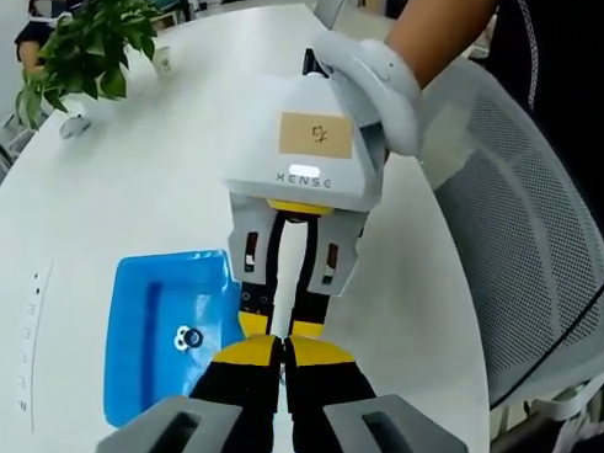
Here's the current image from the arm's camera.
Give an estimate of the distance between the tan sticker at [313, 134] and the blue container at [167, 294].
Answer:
About 0.240 meters.
